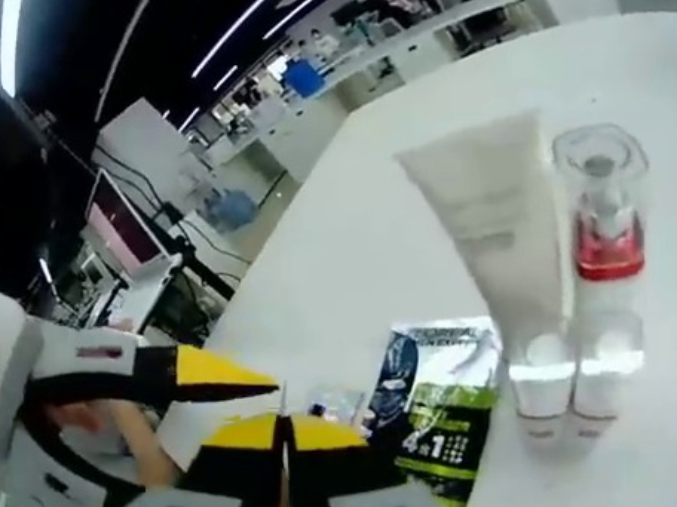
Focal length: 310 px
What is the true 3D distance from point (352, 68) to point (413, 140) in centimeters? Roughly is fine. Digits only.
222
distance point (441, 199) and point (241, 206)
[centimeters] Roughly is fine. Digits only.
354
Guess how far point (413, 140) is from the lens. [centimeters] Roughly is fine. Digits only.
59
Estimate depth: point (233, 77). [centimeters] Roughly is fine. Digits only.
479
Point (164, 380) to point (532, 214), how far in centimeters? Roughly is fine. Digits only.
17
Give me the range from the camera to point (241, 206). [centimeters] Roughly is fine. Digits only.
343
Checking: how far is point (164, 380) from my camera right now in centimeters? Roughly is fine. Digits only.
11
